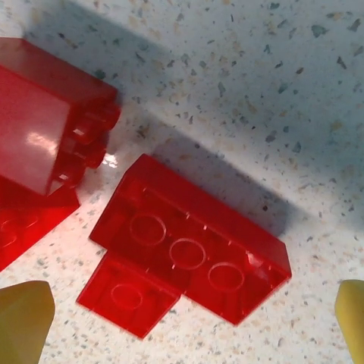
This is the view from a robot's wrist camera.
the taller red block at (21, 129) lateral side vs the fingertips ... left
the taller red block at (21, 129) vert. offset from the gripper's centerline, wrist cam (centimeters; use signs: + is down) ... -5
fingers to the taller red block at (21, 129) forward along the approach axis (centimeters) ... 1
